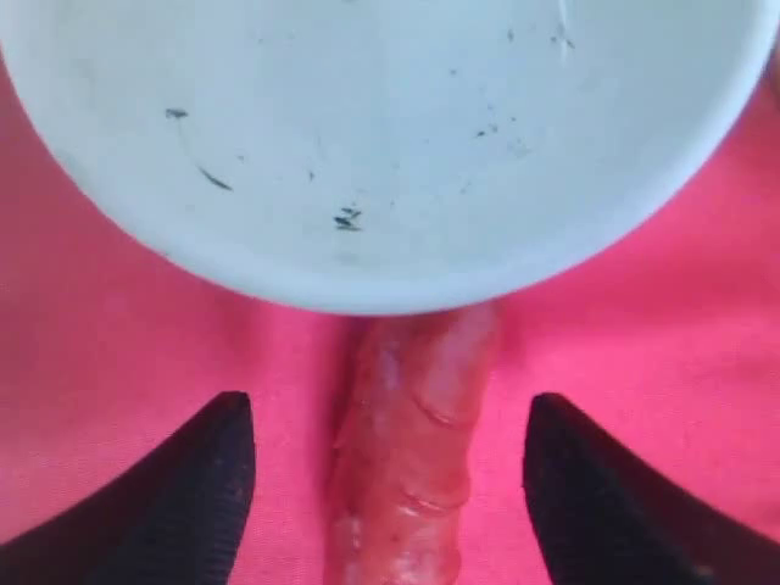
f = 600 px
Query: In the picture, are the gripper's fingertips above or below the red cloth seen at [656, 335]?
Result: Below.
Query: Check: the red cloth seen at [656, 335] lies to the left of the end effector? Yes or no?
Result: No.
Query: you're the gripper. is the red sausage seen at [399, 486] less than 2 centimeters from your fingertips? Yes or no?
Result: Yes.
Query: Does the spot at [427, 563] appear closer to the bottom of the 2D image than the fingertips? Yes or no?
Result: Yes.
